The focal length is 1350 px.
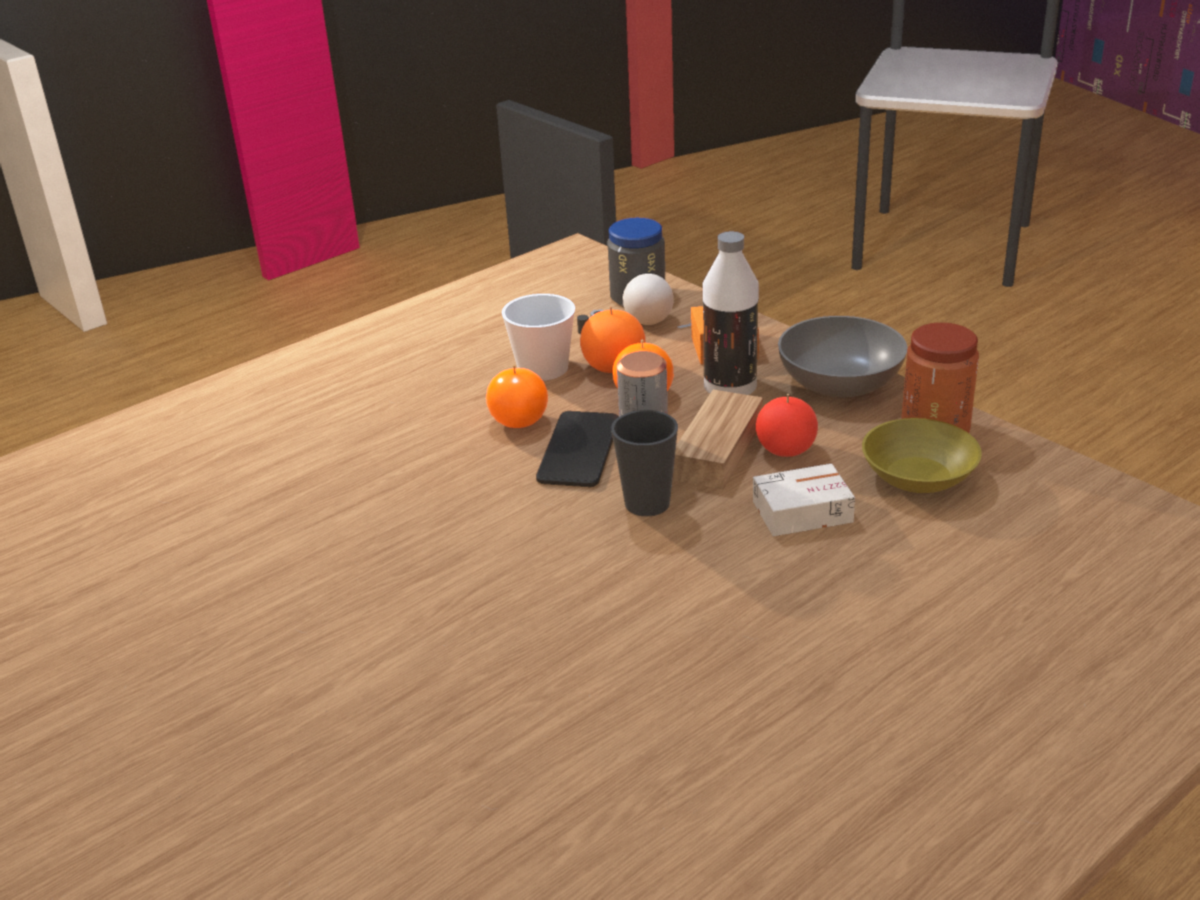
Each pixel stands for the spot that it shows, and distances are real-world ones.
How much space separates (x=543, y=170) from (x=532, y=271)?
98.0 centimetres

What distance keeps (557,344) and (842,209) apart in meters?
2.36

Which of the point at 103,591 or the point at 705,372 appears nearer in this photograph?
the point at 103,591

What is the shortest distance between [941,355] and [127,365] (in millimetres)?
2342

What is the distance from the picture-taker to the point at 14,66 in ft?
10.00

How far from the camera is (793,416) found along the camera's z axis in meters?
1.48

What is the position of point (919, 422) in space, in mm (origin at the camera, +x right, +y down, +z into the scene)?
(354, -30, 1498)

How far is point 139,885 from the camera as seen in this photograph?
1050 millimetres

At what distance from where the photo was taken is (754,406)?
1.54 m

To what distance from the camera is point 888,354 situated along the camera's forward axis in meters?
1.65

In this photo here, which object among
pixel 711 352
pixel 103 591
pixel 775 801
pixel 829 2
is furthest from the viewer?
pixel 829 2

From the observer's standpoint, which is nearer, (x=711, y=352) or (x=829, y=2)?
(x=711, y=352)

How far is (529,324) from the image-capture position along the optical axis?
1715mm

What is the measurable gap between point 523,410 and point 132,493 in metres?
0.45

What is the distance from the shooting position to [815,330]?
1.68 metres

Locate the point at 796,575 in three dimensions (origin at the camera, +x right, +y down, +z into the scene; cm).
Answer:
(19.4, 12.4, 133.5)

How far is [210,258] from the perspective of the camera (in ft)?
12.32
